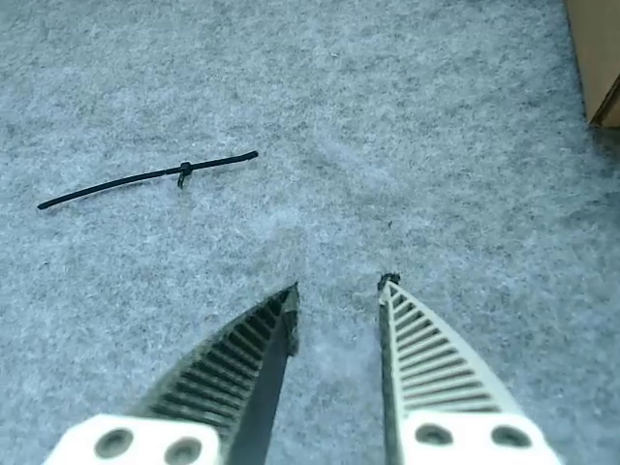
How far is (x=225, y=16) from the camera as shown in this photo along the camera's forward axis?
233mm

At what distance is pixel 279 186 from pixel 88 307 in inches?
3.77

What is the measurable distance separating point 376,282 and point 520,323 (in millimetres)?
50

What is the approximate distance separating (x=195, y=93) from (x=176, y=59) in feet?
0.088

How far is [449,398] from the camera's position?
88 mm

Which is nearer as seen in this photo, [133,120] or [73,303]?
[73,303]

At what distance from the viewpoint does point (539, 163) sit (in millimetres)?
167

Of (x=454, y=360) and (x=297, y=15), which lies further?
(x=297, y=15)

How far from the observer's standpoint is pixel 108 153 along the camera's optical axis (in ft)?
0.706

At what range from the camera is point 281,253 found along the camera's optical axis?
0.576ft

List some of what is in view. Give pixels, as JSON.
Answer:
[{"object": "black cable tie", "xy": [146, 176]}]

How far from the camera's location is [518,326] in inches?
5.82

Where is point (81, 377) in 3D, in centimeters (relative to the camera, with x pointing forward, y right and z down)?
(17.5, -9.1, 5.8)

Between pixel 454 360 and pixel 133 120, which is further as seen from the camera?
pixel 133 120

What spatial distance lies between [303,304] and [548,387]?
0.281 feet

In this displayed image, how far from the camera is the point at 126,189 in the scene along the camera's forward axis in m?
0.204

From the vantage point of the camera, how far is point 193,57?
22.7 centimetres

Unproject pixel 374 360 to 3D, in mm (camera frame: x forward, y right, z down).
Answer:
(154, 23, 45)
